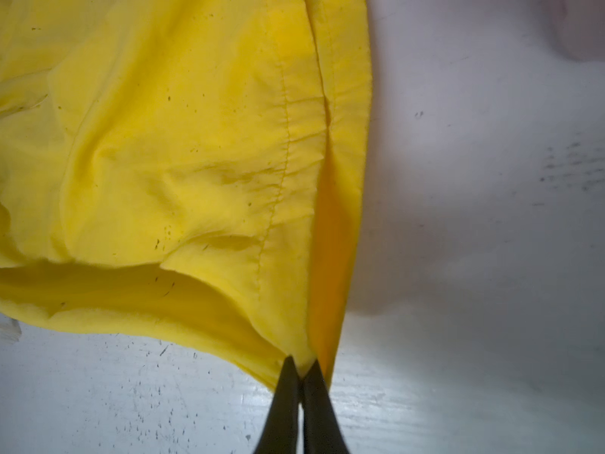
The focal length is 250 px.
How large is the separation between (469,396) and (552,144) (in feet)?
0.36

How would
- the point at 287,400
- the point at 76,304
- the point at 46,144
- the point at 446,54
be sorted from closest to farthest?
the point at 287,400, the point at 446,54, the point at 76,304, the point at 46,144

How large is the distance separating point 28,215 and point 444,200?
37.3 cm

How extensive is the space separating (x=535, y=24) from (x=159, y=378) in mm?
301

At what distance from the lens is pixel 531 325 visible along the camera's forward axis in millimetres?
109

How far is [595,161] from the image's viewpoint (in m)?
0.10

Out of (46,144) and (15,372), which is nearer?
(46,144)

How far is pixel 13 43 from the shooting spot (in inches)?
10.76

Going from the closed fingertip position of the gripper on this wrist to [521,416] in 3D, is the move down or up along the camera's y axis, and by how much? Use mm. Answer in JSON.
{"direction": "down", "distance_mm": 26}

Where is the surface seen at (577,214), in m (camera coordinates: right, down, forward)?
(0.114, -0.005, 0.105)

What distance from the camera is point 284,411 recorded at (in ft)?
0.22

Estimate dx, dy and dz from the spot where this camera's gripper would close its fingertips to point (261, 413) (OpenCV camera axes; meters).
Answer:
(-0.024, 0.058, 0.064)

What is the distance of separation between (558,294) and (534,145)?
61mm

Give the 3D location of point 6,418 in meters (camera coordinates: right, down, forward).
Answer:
(-0.333, 0.201, 0.287)

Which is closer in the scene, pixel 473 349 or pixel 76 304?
pixel 473 349

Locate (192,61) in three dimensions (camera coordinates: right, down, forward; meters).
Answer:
(-0.078, -0.109, 0.177)

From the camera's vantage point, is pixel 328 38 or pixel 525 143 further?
pixel 328 38

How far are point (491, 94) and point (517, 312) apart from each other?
0.09 m

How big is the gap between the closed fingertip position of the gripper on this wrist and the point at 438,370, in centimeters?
7.3

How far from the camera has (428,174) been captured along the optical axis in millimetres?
128

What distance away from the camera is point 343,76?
0.14 m

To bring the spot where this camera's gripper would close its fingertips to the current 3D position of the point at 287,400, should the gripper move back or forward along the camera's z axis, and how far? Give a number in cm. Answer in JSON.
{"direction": "back", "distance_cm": 2.3}

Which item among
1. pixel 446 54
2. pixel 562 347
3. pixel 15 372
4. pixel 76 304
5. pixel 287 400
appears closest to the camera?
pixel 287 400

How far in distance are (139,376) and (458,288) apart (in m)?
0.24

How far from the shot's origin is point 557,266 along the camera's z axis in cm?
10.7

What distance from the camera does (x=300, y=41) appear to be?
14.5 centimetres

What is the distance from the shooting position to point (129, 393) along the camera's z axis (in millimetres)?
208
